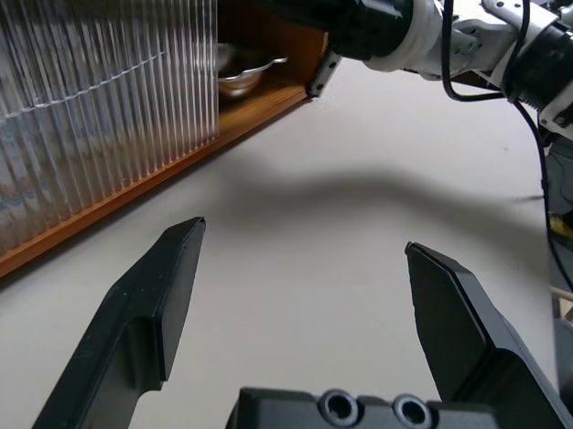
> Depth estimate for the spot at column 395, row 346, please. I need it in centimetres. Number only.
20.5
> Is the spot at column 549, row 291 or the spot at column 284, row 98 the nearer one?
spot at column 549, row 291
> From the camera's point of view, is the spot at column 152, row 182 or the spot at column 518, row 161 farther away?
spot at column 518, row 161
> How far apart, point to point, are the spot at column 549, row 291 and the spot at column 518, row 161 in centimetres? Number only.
20.3
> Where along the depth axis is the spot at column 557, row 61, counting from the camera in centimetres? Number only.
25.4
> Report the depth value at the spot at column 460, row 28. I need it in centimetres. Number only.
26.1
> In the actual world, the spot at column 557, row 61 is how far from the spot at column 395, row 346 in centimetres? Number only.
23.0
